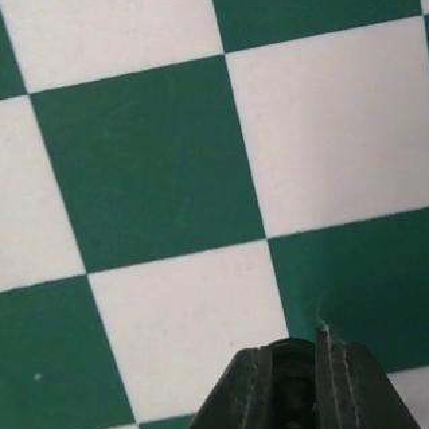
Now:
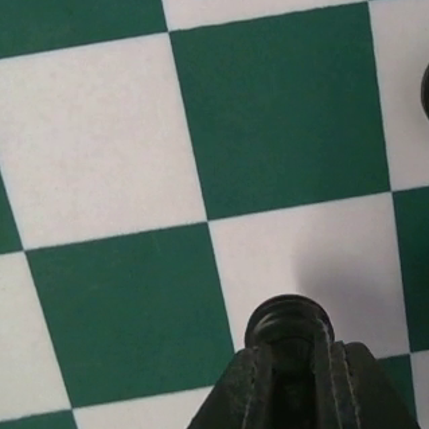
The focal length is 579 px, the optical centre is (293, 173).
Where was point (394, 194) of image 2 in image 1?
[426, 18]
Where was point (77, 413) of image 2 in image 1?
[93, 280]
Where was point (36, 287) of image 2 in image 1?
[43, 136]
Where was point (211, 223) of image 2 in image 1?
[229, 56]
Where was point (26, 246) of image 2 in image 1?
[30, 89]
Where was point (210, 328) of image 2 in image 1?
[231, 177]
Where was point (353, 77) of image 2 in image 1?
out of view
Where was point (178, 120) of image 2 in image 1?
out of view
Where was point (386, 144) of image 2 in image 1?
out of view
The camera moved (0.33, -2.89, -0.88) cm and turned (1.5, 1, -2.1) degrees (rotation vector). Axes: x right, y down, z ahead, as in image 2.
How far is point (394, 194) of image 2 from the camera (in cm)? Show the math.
Match in image 1: (426, 18)
Lens distortion: small
Corrected for the turn = (426, 18) rotated by (-1.5, -1, 2.1) degrees = (420, 39)
Parallax in y = 39 − 194 = -155 px
Pixels from centre = 39 − 173 = -134 px
Depth = (focal length × move down − pixels from centre × move ahead) ÷ parallax = (579 × (-2.89) − (-134) × (-0.88)) ÷ (-155) = (-1673.31 − 117.92) ÷ (-155) = -1791.23 ÷ (-155) = 11.6 cm
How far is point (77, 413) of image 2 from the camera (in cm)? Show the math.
Match in image 1: (93, 280)
Lens distortion: small
Corrected for the turn = (93, 280) rotated by (-1.5, -1, 2.1) degrees = (76, 289)
Parallax in y = 289 − 413 = -124 px
Pixels from centre = 289 − 173 = 116 px
Depth = (focal length × move down − pixels from centre × move ahead) ÷ parallax = (579 × (-2.89) − 116 × (-0.88)) ÷ (-124) = (-1673.31 − (-102.08)) ÷ (-124) = -1571.23 ÷ (-124) = 12.7 cm
